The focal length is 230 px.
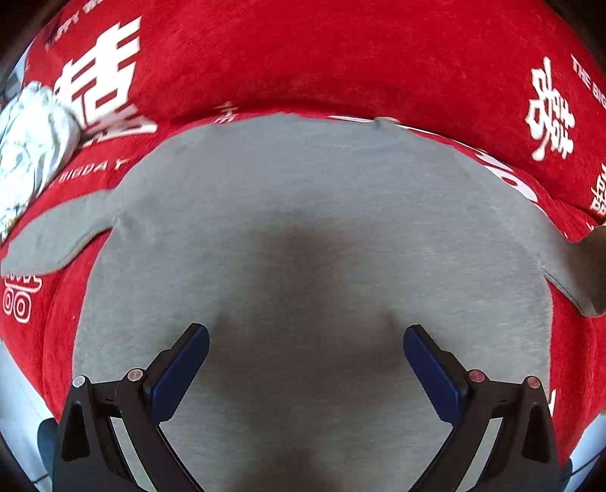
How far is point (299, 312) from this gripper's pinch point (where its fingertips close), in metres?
0.006

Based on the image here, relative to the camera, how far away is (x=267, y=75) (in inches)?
9.30

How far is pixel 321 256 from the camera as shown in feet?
0.509

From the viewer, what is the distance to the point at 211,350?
0.122 m

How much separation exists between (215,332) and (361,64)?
32.4cm

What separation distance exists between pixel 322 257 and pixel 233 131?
209mm

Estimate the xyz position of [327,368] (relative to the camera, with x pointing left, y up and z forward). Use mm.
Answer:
(-12, -61, 119)

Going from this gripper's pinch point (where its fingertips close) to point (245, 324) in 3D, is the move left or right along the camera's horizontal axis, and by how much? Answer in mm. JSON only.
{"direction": "left", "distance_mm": 35}

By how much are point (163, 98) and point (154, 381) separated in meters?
0.406

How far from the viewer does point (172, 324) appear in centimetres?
12.8

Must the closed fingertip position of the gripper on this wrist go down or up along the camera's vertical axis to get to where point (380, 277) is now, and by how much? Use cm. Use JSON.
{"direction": "up", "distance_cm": 2.3}

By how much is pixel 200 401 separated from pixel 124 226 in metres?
0.164

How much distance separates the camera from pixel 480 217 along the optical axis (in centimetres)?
17.8

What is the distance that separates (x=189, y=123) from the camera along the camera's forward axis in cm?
33.1

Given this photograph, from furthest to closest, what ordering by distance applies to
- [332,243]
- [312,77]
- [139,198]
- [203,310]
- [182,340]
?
[312,77], [139,198], [332,243], [203,310], [182,340]

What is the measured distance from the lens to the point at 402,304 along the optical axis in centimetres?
13.7

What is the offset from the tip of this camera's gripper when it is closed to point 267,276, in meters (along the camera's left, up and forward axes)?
(0.024, 0.023, 0.016)

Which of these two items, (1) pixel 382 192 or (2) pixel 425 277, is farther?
(1) pixel 382 192

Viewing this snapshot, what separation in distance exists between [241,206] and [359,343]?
13.3 centimetres

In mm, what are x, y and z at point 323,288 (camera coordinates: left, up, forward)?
(-11, -18, 143)

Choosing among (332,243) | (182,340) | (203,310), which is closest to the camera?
(182,340)

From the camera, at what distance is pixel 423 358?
85 mm

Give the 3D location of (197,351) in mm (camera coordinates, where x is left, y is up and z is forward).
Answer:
(51, -43, 95)

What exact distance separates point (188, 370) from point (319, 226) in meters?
0.127

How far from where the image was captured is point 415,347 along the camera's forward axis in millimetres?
94

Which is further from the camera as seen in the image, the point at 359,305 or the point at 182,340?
the point at 359,305

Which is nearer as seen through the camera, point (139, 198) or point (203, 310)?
point (203, 310)
